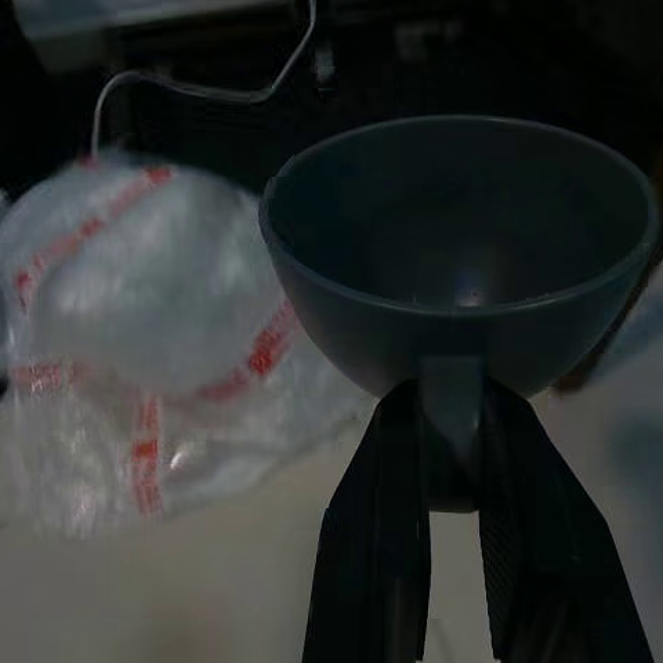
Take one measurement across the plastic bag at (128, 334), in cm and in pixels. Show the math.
True size ≈ 49.6 cm
Opposite edges: (42, 184), (221, 495)
Size in the image = √((221 − 42)² + (495 − 184)²) = 359 px
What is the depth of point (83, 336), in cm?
61.3
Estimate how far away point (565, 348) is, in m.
0.106
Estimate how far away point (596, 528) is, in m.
0.073
